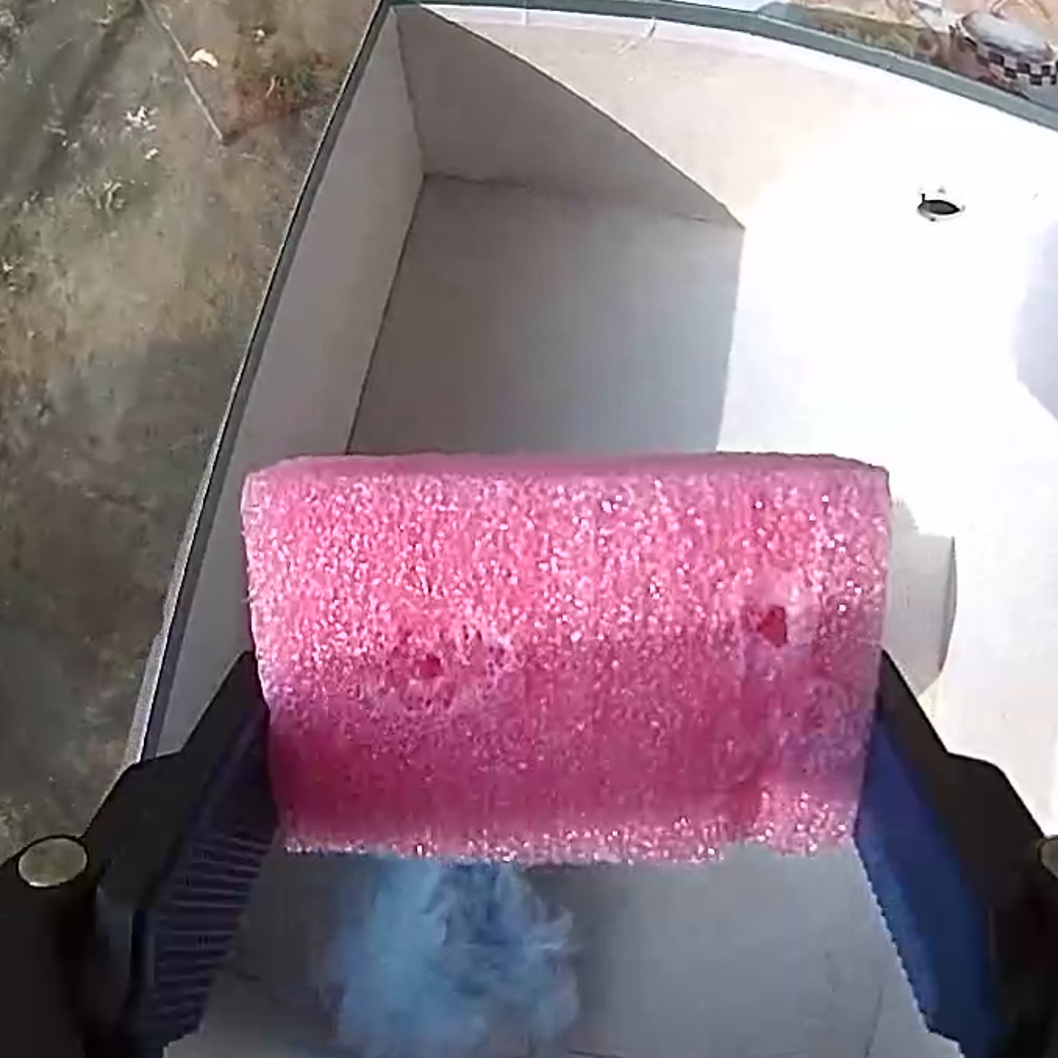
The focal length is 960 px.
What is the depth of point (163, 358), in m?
1.169
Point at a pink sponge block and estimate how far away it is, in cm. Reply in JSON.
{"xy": [510, 660], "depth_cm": 10.0}
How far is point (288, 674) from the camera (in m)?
0.100
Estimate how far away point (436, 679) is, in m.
0.100
